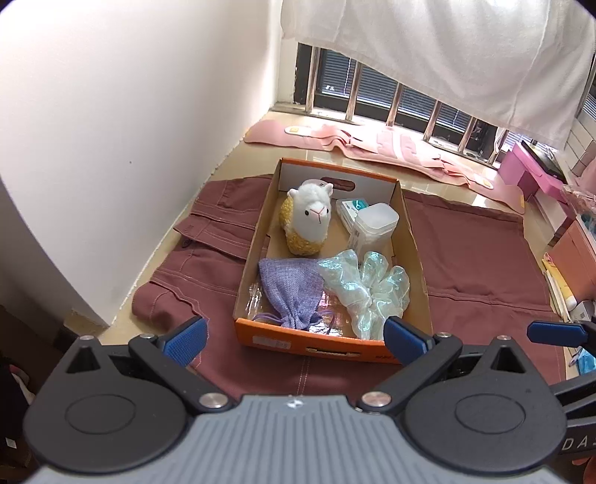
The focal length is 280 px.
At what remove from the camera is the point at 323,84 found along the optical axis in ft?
2.685

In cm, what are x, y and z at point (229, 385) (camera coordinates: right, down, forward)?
(-7.4, 15.1, 28.0)

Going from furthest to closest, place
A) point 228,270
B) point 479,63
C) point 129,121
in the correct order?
1. point 479,63
2. point 228,270
3. point 129,121

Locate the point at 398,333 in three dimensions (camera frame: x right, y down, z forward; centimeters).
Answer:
(4.6, 3.7, 11.6)

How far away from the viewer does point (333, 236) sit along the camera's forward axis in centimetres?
45.7

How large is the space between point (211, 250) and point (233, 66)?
40.0cm

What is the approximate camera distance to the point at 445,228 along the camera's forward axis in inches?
19.72

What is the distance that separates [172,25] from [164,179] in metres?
0.241

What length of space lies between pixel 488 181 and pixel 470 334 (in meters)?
0.556

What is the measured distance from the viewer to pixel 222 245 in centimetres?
41.2

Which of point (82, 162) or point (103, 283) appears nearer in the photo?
point (82, 162)

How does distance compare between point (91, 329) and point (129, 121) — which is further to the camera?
point (91, 329)

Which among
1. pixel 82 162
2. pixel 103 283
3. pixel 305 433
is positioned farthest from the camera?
pixel 103 283

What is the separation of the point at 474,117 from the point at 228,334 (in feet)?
2.886

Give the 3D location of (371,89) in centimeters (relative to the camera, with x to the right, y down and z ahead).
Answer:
(25.2, -53.5, 78.9)

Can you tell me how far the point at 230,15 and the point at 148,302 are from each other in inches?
20.79

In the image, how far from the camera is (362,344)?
0.876 feet

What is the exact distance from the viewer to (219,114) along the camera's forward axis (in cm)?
51.0

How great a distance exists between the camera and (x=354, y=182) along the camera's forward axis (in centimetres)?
49.3

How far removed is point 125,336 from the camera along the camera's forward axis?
316 millimetres

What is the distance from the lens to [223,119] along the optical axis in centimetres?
53.5

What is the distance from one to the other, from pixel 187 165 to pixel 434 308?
1.554ft
